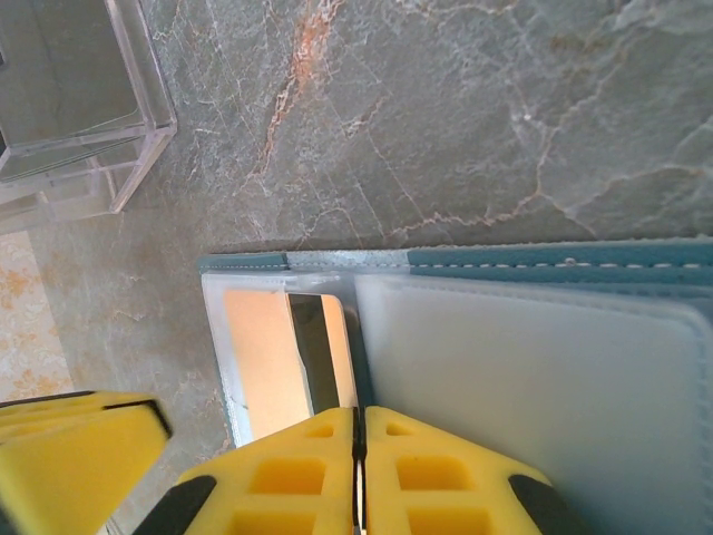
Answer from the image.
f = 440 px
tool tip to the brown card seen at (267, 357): 5 centimeters
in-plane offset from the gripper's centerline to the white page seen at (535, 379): right: 3 centimeters and up: 3 centimeters
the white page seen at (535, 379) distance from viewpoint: 7 centimeters
